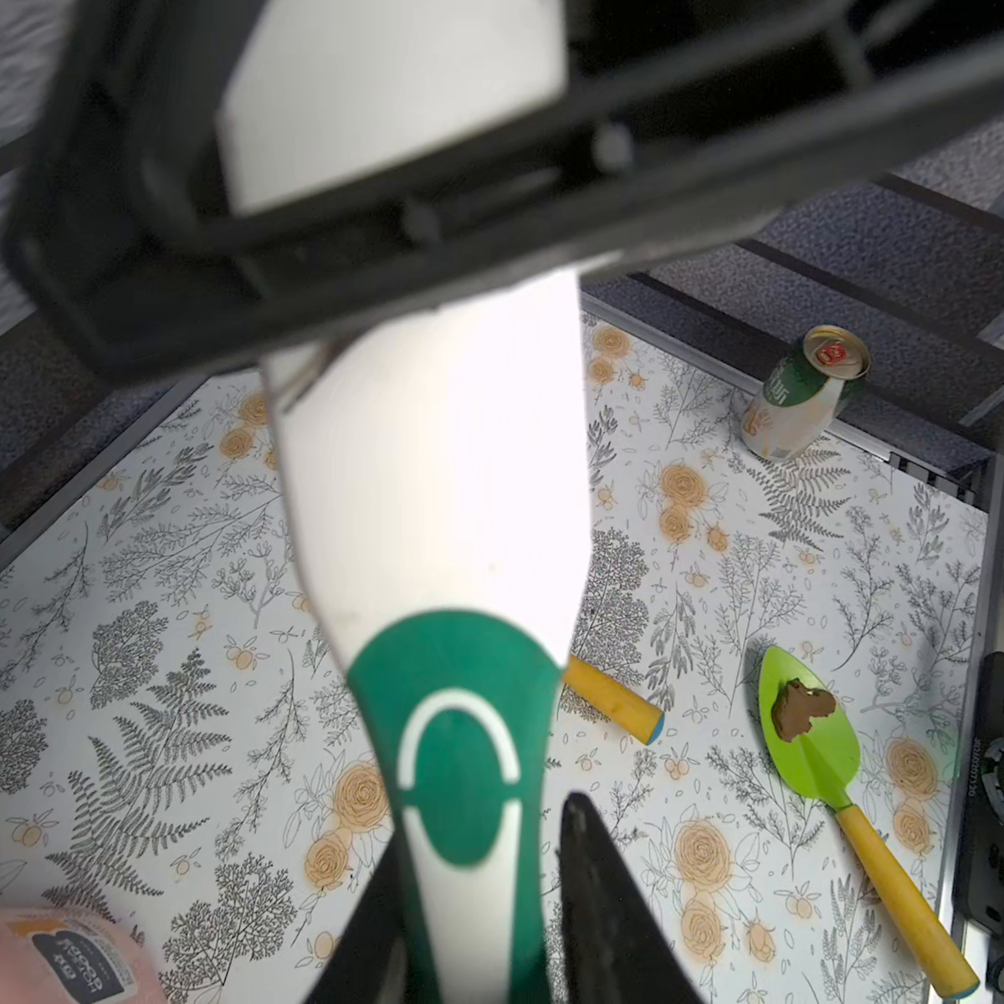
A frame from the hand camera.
> Which side of the image centre has room free of the floral cloth seen at (110, 750), left or right?
right
> Gust hitting the floral cloth seen at (110, 750) on its outward-facing side: would it move right or left in the photo?
right
